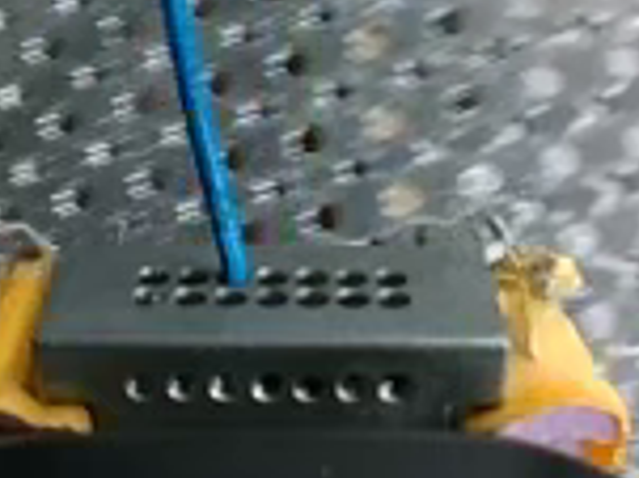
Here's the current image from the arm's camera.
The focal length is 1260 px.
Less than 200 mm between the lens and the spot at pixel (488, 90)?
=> No
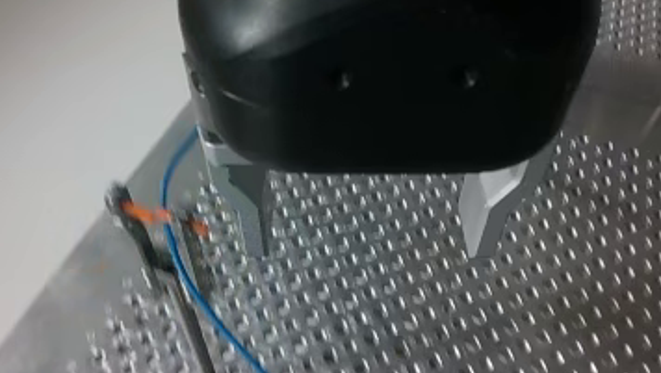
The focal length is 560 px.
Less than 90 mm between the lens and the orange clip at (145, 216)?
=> No
